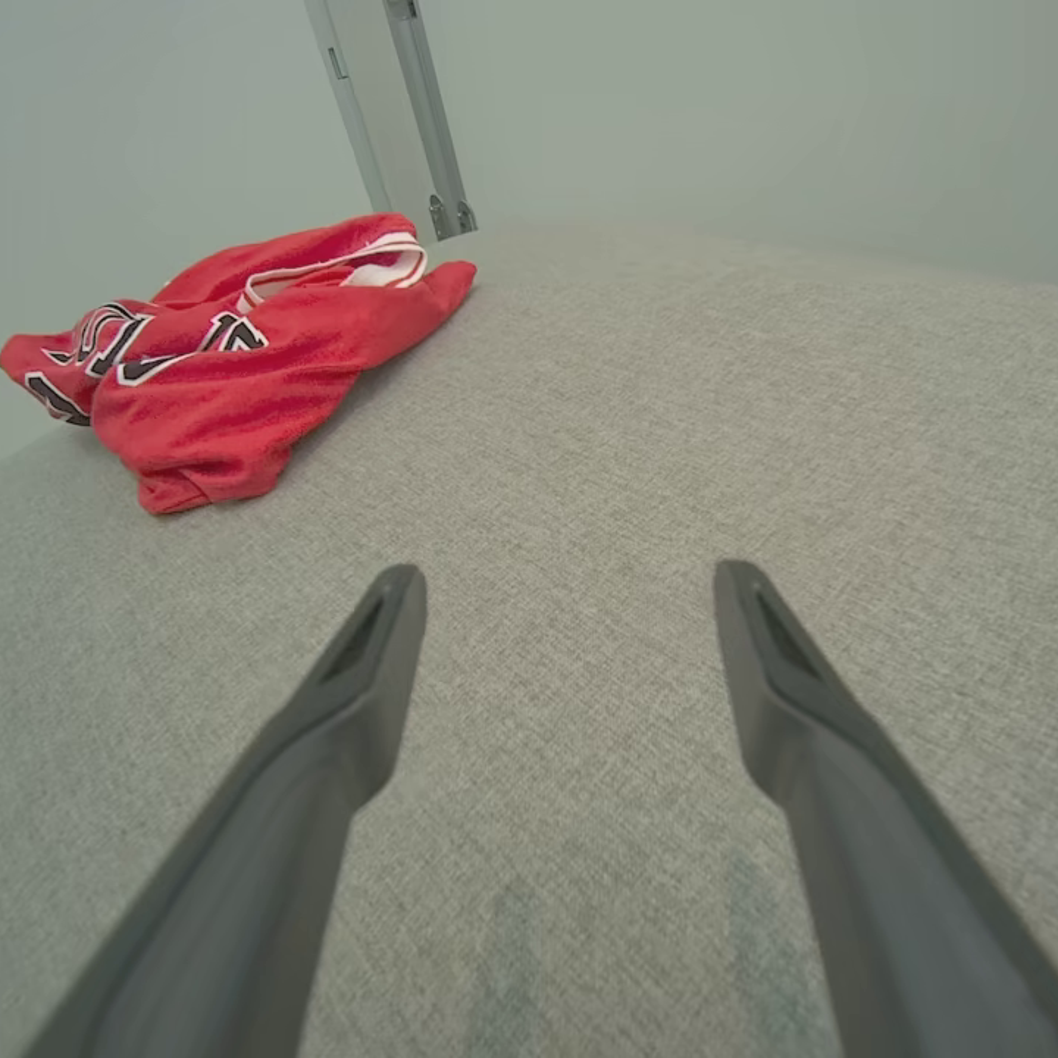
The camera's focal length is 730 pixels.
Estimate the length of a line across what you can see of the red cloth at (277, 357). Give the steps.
Actual size ~ 20.4 cm
Endpoints: (96, 432), (472, 278)
Size in pixels = sqrt((472 - 96)**2 + (432 - 278)**2) = 406 px
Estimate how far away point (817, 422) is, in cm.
24.7
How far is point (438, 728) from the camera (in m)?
0.188
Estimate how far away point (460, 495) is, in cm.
26.0
